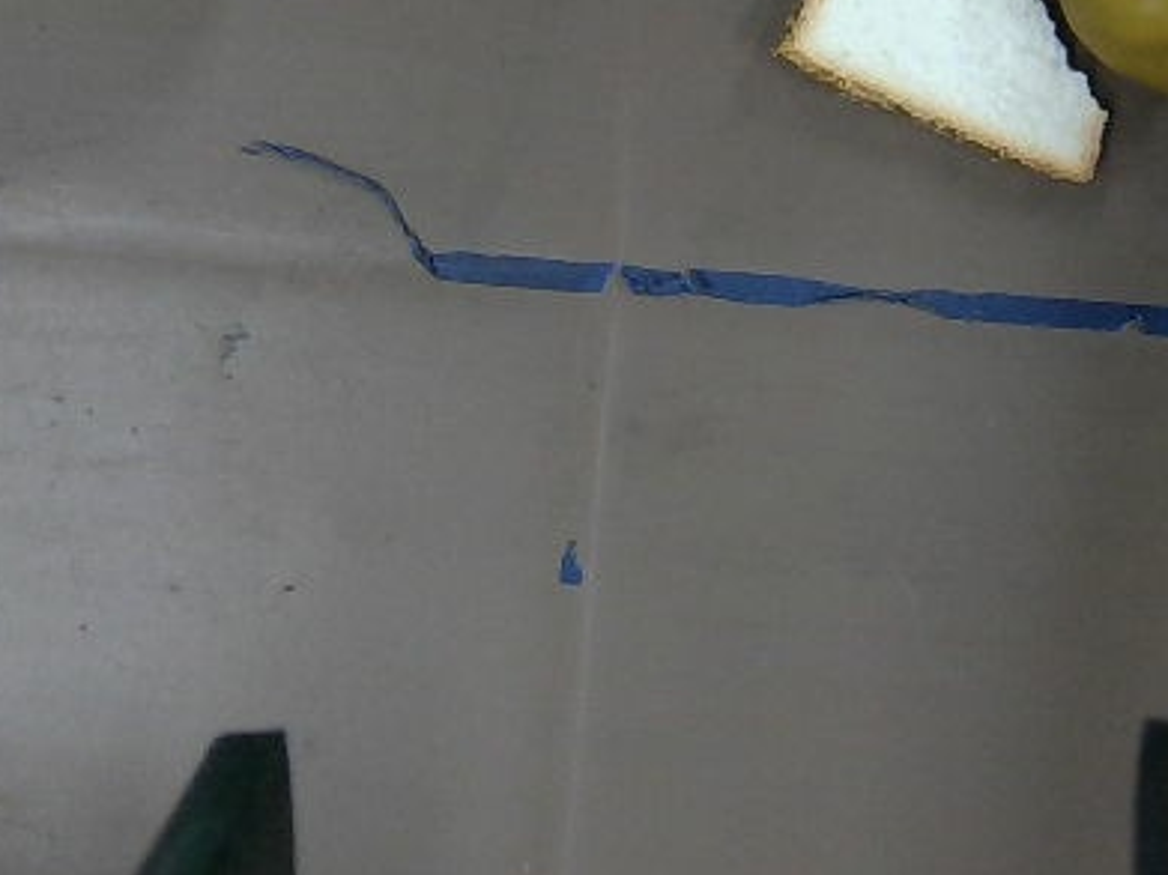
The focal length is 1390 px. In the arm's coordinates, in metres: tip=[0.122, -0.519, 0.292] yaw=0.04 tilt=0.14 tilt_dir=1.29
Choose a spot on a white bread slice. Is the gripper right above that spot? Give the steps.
White bread slice: pixel (921, 19)
Spot straight below the gripper: (608, 459)
Error right in the image: about 0.103 m
Error up in the image: about 0.138 m
Image right, in the arm's axes = (cos(yaw), sin(yaw)) = (cos(0.04), sin(0.04)) = (0.999, 0.040)
Image up, in the arm's axes = (-sin(yaw), cos(yaw)) = (-0.040, 0.999)
Move = error right * image right + error up * image up = 0.103 * (0.999, 0.040) + 0.138 * (-0.040, 0.999) = (0.097, 0.142) m
New position = tip + move = (0.122, -0.519) + (0.097, 0.142) = (0.219, -0.377) m
Distance to move = sqrt(0.097^2 + 0.142^2) = 0.172 m
Lined up (within 0.02 m)? 0.172 >= 0.02, so no
